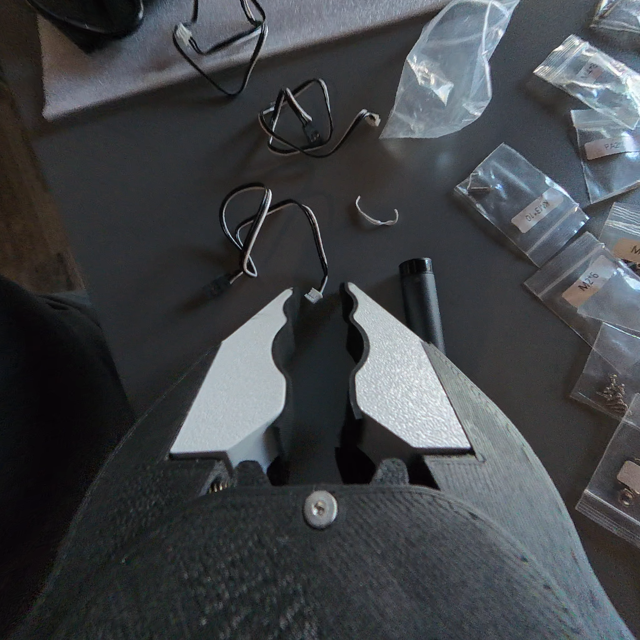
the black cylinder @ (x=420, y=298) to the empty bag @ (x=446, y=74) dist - 5 in
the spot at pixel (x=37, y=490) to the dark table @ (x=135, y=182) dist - 7 in
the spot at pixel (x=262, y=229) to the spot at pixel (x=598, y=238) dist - 7 in
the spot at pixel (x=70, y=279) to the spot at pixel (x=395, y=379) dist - 68 in
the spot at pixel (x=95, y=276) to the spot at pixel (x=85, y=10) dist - 7 in
